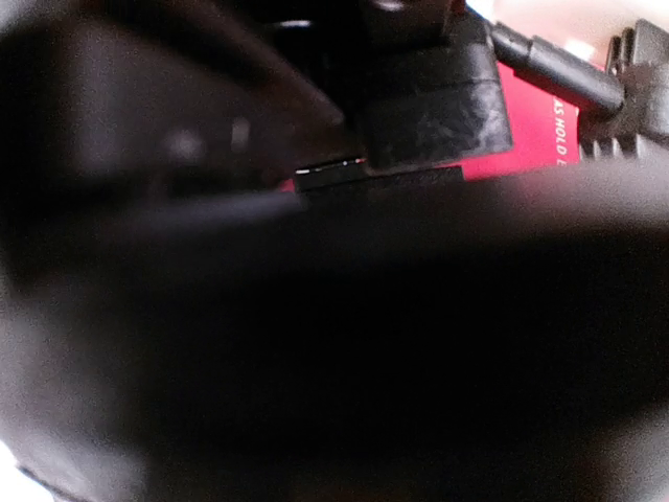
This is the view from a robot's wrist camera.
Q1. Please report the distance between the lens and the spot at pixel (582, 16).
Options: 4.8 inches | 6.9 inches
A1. 6.9 inches

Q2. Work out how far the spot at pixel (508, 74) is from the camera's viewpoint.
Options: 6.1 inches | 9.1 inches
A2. 6.1 inches

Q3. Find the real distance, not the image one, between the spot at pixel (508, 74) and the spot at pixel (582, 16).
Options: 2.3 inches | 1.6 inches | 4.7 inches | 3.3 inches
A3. 4.7 inches

